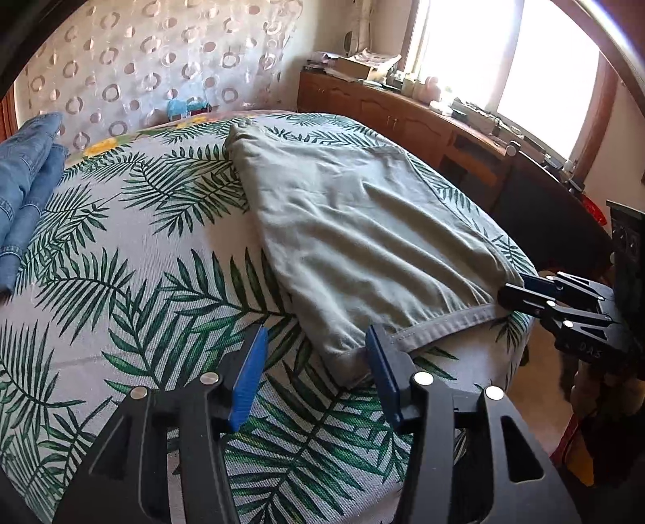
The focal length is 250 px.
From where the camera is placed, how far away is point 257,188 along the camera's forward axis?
7.73 inches

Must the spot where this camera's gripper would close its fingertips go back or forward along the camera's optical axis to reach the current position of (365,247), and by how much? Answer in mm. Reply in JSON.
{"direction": "forward", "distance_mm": 39}

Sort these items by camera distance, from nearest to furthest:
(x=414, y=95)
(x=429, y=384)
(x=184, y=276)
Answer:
(x=429, y=384)
(x=184, y=276)
(x=414, y=95)

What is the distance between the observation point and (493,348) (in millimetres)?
144

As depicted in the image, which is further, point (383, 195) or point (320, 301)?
point (383, 195)

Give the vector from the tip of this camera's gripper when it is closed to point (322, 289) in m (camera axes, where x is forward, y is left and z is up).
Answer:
(0.015, -0.005, 0.024)

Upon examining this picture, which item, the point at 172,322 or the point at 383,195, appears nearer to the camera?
the point at 172,322

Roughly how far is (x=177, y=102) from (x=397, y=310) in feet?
6.944

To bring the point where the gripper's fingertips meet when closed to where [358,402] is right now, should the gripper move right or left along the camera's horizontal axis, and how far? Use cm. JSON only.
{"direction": "right", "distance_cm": 2.3}

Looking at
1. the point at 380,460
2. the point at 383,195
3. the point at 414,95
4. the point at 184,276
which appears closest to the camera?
the point at 380,460

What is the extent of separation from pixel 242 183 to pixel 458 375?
23.0cm

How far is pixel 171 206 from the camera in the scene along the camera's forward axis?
0.187 m

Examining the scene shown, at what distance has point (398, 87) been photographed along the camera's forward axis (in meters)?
1.435

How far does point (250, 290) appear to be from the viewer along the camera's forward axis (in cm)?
14.9

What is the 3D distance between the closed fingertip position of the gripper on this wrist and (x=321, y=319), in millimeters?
10

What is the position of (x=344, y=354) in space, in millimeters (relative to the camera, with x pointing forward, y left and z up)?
(118, -14, -41)

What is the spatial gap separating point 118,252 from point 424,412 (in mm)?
210

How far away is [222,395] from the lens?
0.233 ft

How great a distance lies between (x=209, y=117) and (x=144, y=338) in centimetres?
149.6

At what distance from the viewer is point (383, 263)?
164 mm

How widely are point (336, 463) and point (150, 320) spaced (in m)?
0.127

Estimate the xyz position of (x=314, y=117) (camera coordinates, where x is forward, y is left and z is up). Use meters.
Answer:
(0.402, 0.001, 0.285)

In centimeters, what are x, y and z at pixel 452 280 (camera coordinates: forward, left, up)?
(16.5, -10.1, -0.7)

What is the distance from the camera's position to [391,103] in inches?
49.64

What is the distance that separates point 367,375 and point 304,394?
33 millimetres

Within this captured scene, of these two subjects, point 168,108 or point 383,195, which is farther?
point 168,108

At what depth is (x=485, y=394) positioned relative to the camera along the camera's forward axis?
0.201 ft
